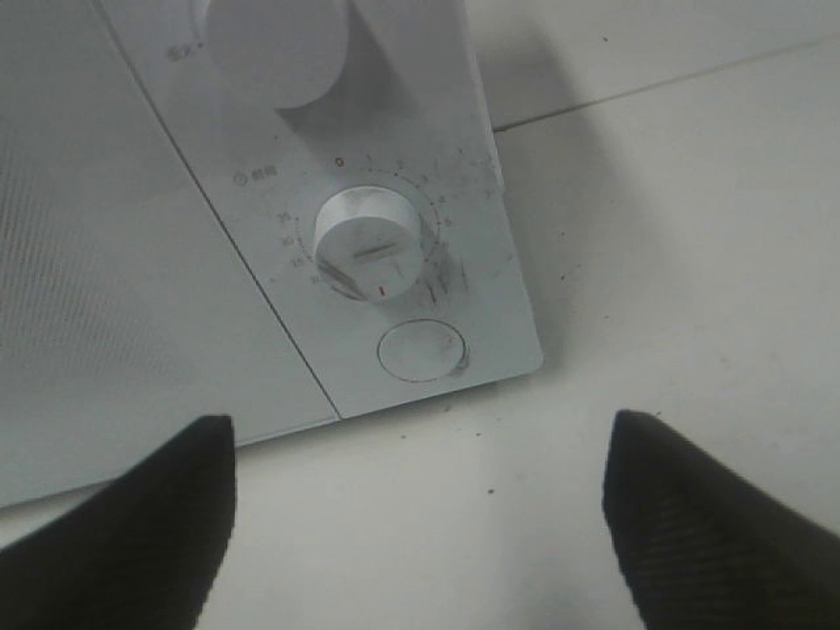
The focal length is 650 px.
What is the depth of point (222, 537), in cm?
11.2
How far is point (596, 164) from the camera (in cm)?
41.1
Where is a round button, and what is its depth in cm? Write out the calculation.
Location: (423, 352)
Opposite edges: (378, 358), (464, 343)
Size in the image = √((464 − 378)² + (358 − 343)²) = 87 px
Real size ≈ 3.5 cm
Depth = focal length × real size / size in the image = 650 × 3.5 / 87 = 26.1 cm
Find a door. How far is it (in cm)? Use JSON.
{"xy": [105, 250], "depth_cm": 22.8}
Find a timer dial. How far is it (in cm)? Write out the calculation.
Location: (369, 242)
Opposite edges: (369, 187), (369, 299)
Size in the image = 299 − 187 = 112 px
Real size ≈ 3.8 cm
Depth = focal length × real size / size in the image = 650 × 3.8 / 112 = 22.1 cm
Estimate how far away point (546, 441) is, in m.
0.27
